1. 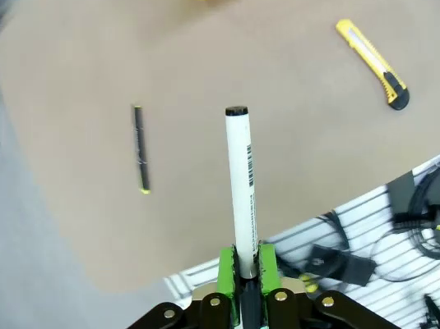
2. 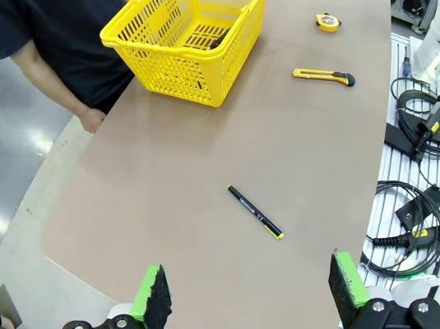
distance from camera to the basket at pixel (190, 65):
497 millimeters.
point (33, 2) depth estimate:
528 millimeters.
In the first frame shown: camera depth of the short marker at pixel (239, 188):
126 millimeters.
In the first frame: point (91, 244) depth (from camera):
495 millimeters.
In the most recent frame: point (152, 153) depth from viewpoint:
593 millimeters.
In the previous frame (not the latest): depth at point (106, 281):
505 millimeters.
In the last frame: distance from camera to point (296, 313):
428 millimeters.
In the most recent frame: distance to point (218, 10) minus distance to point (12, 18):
205 millimeters.
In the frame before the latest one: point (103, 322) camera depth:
1508 millimeters.
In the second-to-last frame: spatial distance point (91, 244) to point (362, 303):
578 millimeters.
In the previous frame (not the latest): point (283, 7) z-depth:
365 millimeters.
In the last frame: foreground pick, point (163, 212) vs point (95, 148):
Point (163, 212).
